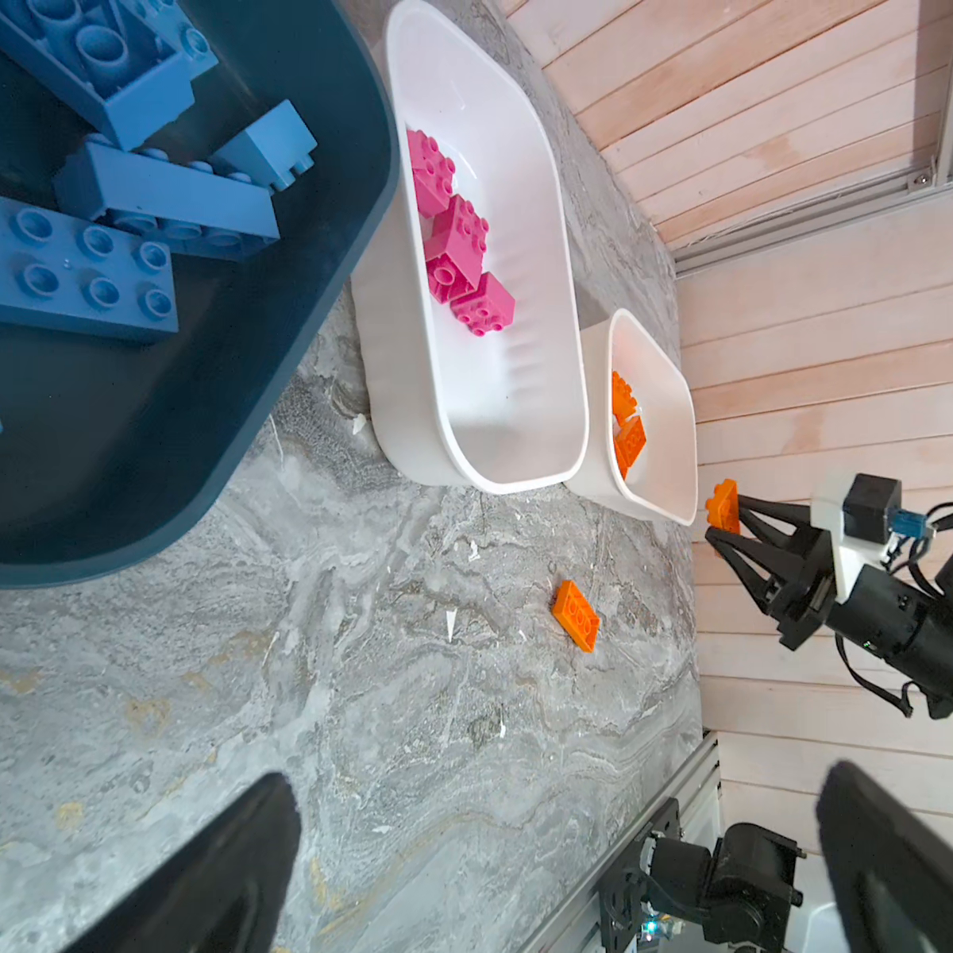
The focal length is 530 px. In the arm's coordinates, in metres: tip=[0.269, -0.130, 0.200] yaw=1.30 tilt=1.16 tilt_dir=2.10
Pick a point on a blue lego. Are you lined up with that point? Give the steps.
Blue lego: pixel (13, 263)
Spot straight below the gripper: (100, 722)
Gap right in the picture ≈ -0.052 m
Gap up in the picture ≈ 0.133 m
Picture right, in the arm's axes = (cos(yaw), sin(yaw)) = (cos(1.30), sin(1.30)) = (0.267, 0.964)
Picture up, in the arm's axes = (-sin(yaw), cos(yaw)) = (-0.964, 0.267)
Move = gap right × picture right + gap up × picture up = -0.052 × (0.267, 0.964) + 0.133 × (-0.964, 0.267) = (-0.142, -0.015) m
New position = tip + move = (0.269, -0.130) + (-0.142, -0.015) = (0.127, -0.145) m
Distance to move = √((-0.142)² + (-0.015)²) = 0.143 m
Lined up (within 0.02 m)? 0.143 ≥ 0.02, so no
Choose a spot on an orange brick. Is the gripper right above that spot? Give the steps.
Orange brick: pixel (574, 613)
Spot straight below the gripper: (100, 722)
Gap right in the picture ≈ 0.326 m
Gap up in the picture ≈ 0.045 m
Picture right, in the arm's axes = (cos(yaw), sin(yaw)) = (cos(1.30), sin(1.30)) = (0.267, 0.964)
Picture up, in the arm's axes = (-sin(yaw), cos(yaw)) = (-0.964, 0.267)
Move = gap right × picture right + gap up × picture up = 0.326 × (0.267, 0.964) + 0.045 × (-0.964, 0.267) = (0.044, 0.326) m
New position = tip + move = (0.269, -0.130) + (0.044, 0.326) = (0.313, 0.196) m
Distance to move = √(0.044² + 0.326²) = 0.329 m
Lined up (within 0.02 m)? 0.329 ≥ 0.02, so no
